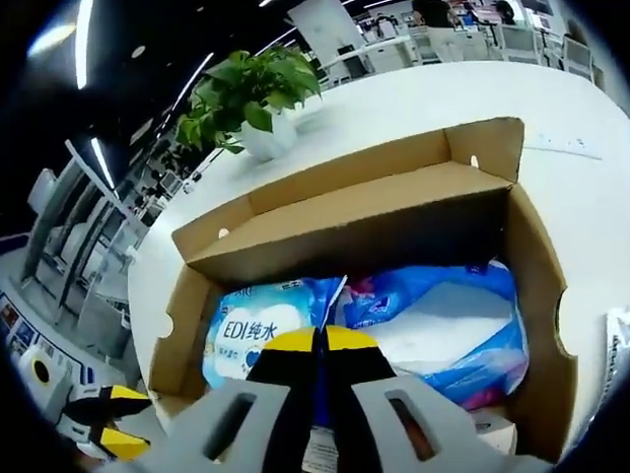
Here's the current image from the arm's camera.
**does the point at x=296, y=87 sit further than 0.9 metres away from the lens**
nope

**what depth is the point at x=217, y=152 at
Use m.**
1.189 metres

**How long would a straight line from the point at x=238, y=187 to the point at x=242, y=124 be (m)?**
0.171 metres

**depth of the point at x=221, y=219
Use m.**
0.269 metres

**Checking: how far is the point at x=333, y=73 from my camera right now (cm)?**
327.8 centimetres

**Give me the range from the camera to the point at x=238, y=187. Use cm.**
53.0 centimetres

